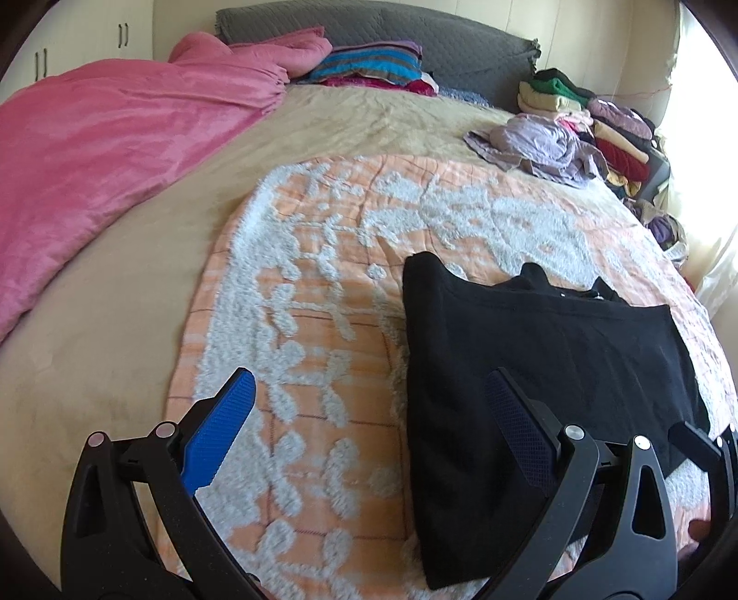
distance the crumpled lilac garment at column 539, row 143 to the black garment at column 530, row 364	27.0 inches.
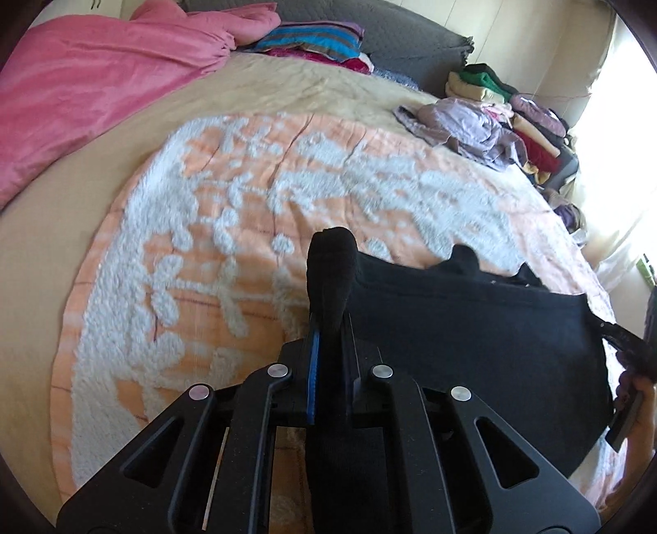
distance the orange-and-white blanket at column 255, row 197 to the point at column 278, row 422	7.3 inches.
